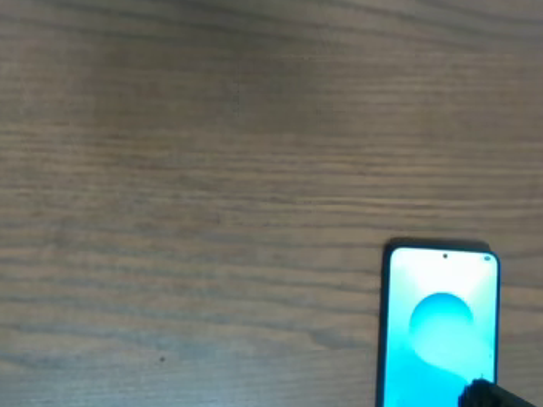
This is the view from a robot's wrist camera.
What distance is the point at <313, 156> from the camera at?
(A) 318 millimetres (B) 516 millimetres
A
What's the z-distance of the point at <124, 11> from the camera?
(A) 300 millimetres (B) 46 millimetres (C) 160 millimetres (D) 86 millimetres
A
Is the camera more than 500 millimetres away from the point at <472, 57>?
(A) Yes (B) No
B
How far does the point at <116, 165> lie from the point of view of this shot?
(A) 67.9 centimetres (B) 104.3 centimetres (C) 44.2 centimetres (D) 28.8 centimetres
D
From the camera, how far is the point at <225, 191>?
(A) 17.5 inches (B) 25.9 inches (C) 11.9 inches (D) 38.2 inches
C
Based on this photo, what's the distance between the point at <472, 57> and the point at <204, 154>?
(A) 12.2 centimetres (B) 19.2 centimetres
B
